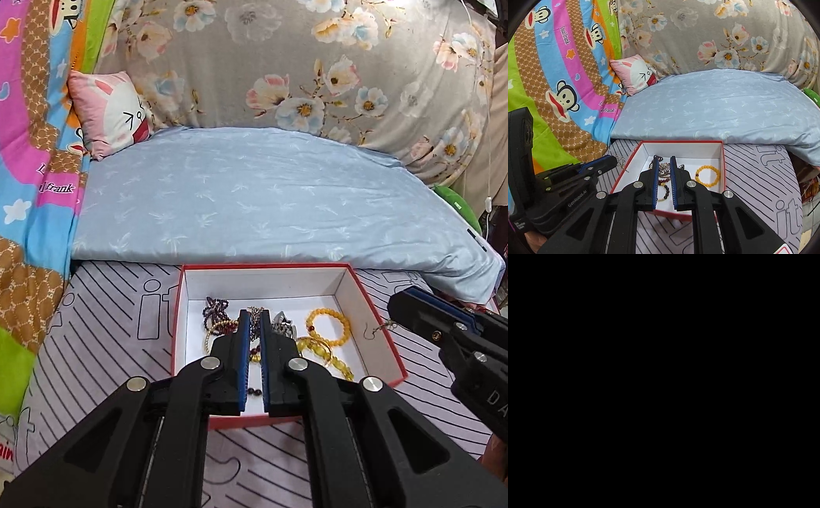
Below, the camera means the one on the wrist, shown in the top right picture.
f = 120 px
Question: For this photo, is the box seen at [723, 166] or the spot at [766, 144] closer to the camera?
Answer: the box seen at [723, 166]

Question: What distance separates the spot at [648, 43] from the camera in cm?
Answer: 85.3 cm

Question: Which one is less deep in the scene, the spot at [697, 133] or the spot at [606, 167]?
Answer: the spot at [606, 167]

